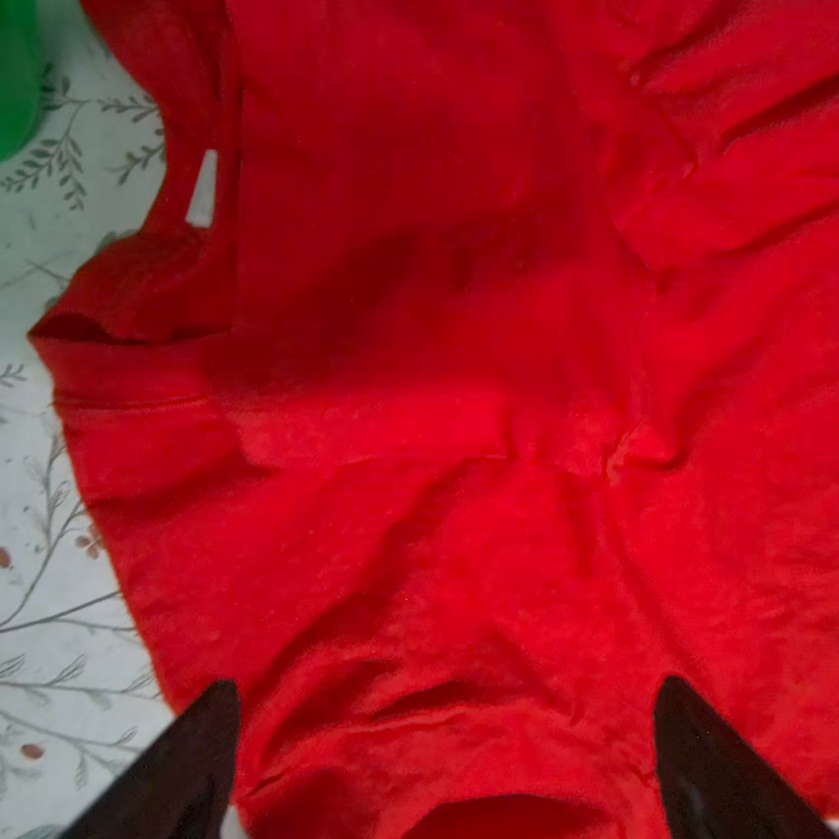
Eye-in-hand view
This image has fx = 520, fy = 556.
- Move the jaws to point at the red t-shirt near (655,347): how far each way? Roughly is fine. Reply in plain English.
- I'd say 89 mm right and 15 mm up.
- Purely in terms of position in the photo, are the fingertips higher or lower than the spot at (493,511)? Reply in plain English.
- In the photo, the fingertips appear lower than the spot at (493,511).
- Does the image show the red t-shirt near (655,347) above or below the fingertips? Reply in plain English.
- In the image, the red t-shirt near (655,347) is above the fingertips.
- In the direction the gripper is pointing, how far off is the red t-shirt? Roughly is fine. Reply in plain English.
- That'd be 138 mm.
